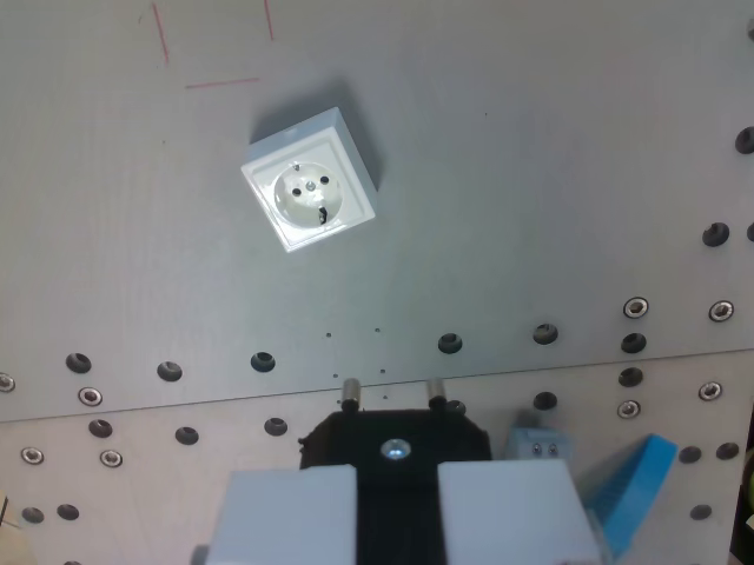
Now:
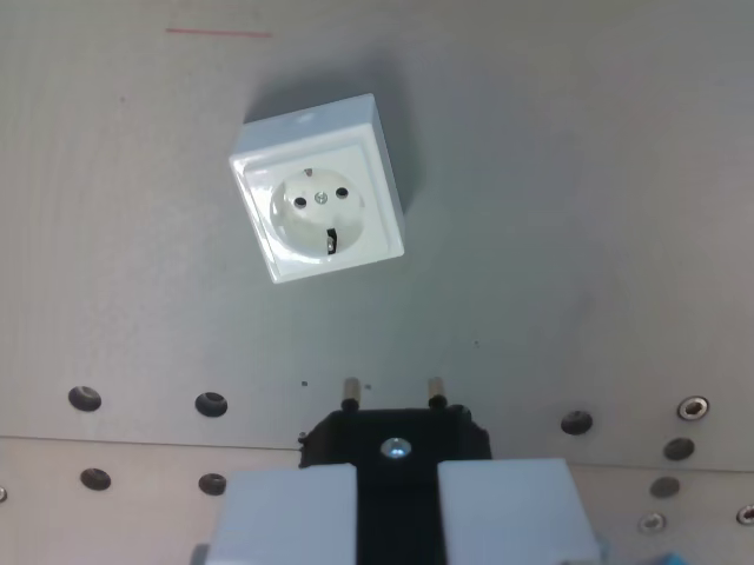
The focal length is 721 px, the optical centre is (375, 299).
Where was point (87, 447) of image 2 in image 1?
[176, 411]
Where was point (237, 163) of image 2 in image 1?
[247, 170]
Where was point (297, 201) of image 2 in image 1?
[294, 191]
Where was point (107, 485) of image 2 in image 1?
[196, 440]
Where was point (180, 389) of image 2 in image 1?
[237, 353]
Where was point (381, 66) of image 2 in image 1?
[339, 86]
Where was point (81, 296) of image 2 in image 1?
[155, 291]
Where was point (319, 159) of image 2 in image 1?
[302, 157]
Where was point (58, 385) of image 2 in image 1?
[146, 364]
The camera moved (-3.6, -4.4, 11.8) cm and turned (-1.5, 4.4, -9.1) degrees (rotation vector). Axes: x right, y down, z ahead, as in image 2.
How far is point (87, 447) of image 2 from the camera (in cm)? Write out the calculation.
Same point in image 1: (176, 411)
Lens distortion: small
Corrected for the turn = (176, 411) rotated by (1.5, -4.4, 9.1) degrees = (102, 356)
Shift in y = 356 - 447 = -91 px
Pixels from centre = 356 - 299 = 57 px
Depth = (focal length * move down - pixels from centre * move ahead) / shift = (721 * (-4.4) - 57 * 11.8) / (-91) = (-3172.4 - 672.6) / (-91) = -3845 / (-91) = 42.3 cm
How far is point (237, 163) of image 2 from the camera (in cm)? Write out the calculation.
Same point in image 1: (247, 170)
Lens distortion: small
Corrected for the turn = (247, 170) rotated by (1.5, -4.4, 9.1) degrees = (213, 125)
Shift in y = 125 - 163 = -38 px
Pixels from centre = 125 - 299 = -174 px
Depth = (focal length * move down - pixels from centre * move ahead) / shift = (721 * (-4.4) - (-174) * 11.8) / (-38) = (-3172.4 - (-2053.2)) / (-38) = -1119.2 / (-38) = 29.5 cm
